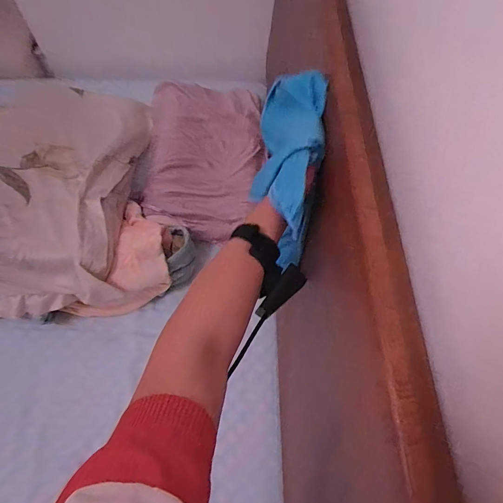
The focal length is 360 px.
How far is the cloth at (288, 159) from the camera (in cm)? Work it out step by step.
Endpoints: (311, 70), (283, 271)
Real size ≈ 26.7 cm
Apparent size = √((311 − 283)² + (271 − 70)²) = 203 px
Distance = focal length × real size / apparent size = 360 × 26.7 / 203 = 47.3 cm
